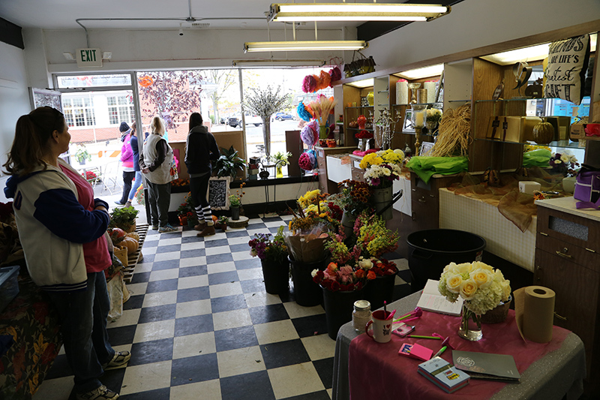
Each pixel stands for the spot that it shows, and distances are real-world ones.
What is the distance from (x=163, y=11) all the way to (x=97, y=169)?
3.49m

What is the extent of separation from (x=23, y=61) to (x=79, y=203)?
5906 mm

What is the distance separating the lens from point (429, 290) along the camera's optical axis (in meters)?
2.41

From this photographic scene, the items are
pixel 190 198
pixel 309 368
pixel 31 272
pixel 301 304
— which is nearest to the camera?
pixel 31 272

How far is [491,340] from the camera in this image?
192 centimetres

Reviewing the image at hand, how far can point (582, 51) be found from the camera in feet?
9.63

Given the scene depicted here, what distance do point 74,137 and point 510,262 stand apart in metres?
7.58

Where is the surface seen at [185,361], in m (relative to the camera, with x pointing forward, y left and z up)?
(3.22, 0.89, -1.25)

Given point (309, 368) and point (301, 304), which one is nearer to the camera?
point (309, 368)

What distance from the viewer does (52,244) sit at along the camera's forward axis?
2.40 m

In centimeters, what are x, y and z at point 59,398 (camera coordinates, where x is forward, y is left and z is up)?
(284, 164, -135)

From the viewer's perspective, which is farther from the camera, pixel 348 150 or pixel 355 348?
pixel 348 150

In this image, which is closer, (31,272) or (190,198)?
(31,272)

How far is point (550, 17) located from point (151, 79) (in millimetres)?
6410

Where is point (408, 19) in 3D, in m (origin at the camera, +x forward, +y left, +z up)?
(3.68, -0.96, 1.60)

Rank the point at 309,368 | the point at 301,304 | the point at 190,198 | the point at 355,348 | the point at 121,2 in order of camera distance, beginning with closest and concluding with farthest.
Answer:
the point at 355,348 → the point at 309,368 → the point at 301,304 → the point at 121,2 → the point at 190,198

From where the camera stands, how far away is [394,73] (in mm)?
5832

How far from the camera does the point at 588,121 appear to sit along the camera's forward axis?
290cm

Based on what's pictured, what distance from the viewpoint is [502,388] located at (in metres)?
1.61

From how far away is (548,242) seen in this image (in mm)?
2879

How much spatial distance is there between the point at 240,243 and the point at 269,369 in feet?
10.5

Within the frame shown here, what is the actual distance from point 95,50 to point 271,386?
6.63 metres

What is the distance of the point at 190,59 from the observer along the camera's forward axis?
7594 millimetres
